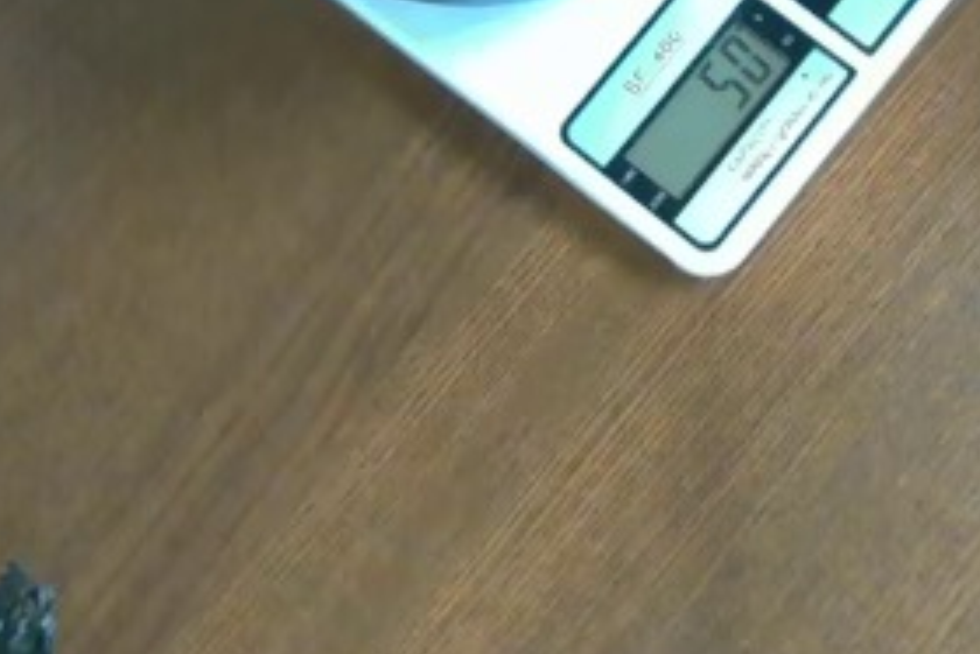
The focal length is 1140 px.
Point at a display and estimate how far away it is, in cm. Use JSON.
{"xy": [740, 71], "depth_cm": 32.4}
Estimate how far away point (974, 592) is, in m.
0.303
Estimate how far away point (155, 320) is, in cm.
34.8
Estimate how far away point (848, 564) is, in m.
0.309
